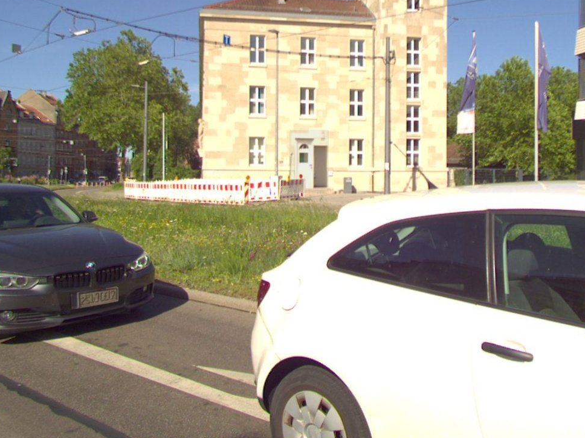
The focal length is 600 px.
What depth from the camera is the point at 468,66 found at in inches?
944

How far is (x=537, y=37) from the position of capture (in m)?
22.4

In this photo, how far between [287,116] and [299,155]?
2850 millimetres

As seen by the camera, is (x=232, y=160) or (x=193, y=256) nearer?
(x=193, y=256)

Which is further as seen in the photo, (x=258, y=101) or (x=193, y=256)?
(x=258, y=101)

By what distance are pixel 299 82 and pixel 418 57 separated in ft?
28.4

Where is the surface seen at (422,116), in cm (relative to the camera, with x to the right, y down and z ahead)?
(917, -707, 4207)

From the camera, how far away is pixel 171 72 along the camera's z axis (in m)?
67.7

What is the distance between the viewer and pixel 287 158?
42.3m

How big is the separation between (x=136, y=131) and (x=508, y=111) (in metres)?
39.7

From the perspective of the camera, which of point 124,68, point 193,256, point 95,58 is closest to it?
point 193,256

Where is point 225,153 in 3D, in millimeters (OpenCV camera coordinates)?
(-4652, -4430, 41561)

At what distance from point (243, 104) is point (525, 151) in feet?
113

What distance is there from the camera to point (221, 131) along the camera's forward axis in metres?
41.4

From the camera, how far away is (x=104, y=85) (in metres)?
73.1

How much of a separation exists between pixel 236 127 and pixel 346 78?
8.64m

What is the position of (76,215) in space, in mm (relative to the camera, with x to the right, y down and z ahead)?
(-2493, -43, 7029)

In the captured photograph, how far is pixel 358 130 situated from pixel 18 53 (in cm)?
2632

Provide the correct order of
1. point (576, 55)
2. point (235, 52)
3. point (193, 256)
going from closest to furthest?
point (193, 256) → point (576, 55) → point (235, 52)

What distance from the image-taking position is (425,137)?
4214 cm

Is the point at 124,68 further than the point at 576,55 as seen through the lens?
Yes

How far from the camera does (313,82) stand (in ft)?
139

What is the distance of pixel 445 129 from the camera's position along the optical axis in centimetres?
4235
